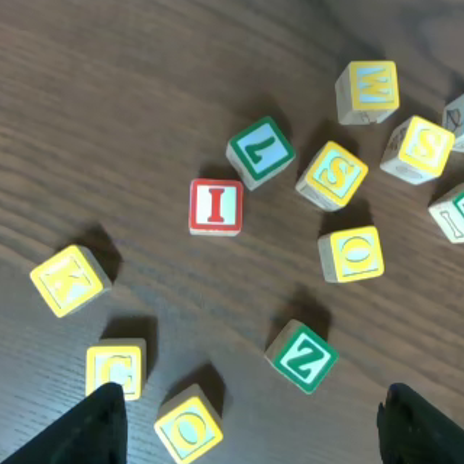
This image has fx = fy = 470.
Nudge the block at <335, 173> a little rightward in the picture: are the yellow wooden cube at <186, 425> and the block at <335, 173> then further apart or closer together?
further apart

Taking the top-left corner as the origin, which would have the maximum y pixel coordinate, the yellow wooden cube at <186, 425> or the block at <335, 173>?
the yellow wooden cube

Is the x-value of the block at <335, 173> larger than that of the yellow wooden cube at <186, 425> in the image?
yes

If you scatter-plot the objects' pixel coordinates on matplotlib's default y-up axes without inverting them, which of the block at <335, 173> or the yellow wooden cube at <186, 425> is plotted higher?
the yellow wooden cube

